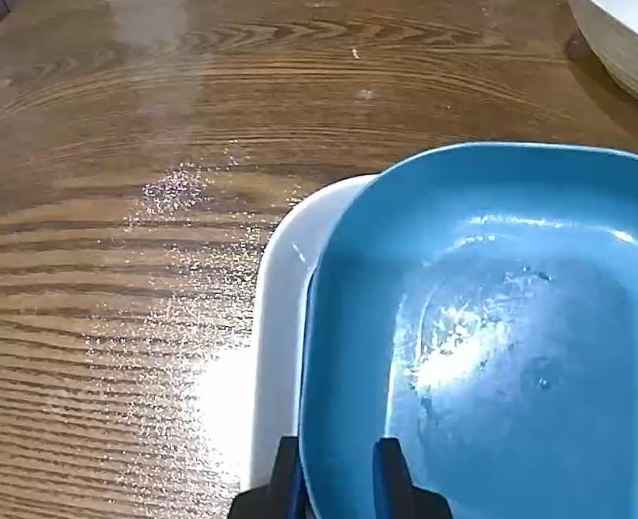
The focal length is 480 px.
Operator: Pixel (x=504, y=452) is how far from the camera? Tell me briefly.
Robot: About 11.3 centimetres from the camera.
Operator: Report the depth value at pixel (x=494, y=349). Tell me briefly.
Robot: About 12.5 centimetres from the camera.
Operator: What distance separates pixel (x=269, y=62) from the camera? Tell me briefly.
Robot: 23.8 centimetres.
Operator: depth of pixel (x=289, y=170) relative to pixel (x=467, y=222), how much more
Tell me briefly.
Robot: 5.2 centimetres more distance.
Operator: Compute the depth of pixel (x=302, y=303) in camera coordinates. Tell me briefly.
Robot: Depth: 12.9 centimetres.
Operator: please estimate depth for pixel (x=257, y=170)
Tell me briefly.
Robot: Somewhere near 19.5 centimetres.
Operator: Give me the direct distance from pixel (x=269, y=62) to pixel (x=504, y=452). Tell me briefly.
Robot: Looks like 21.3 centimetres.
Operator: How far is pixel (x=289, y=170) located from pixel (x=257, y=170)? Tell me briefly.
Robot: roughly 1.4 centimetres
